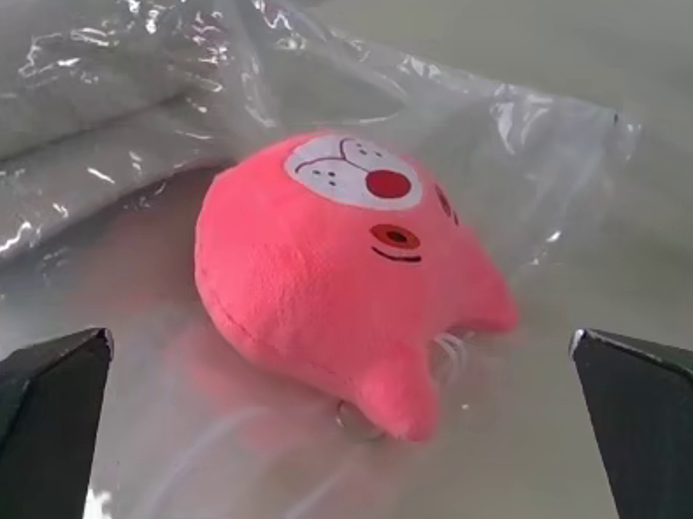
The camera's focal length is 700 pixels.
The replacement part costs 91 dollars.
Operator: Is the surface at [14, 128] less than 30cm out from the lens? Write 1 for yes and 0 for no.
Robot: 1
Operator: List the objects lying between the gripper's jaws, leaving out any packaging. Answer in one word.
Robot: Plush
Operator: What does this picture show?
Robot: A pink stuffed animal head with a white muzzle lies on clear plastic between two dark gripper fingers.
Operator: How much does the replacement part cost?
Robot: The replacement part costs 91 dollars.
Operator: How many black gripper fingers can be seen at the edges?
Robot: Two fingers
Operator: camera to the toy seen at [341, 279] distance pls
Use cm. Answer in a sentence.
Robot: In camera coordinates, the toy seen at [341, 279] has a depth of 17.0cm.
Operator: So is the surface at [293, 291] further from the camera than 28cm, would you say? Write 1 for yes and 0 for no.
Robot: 0
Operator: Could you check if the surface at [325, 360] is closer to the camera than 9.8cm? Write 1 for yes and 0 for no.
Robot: 0
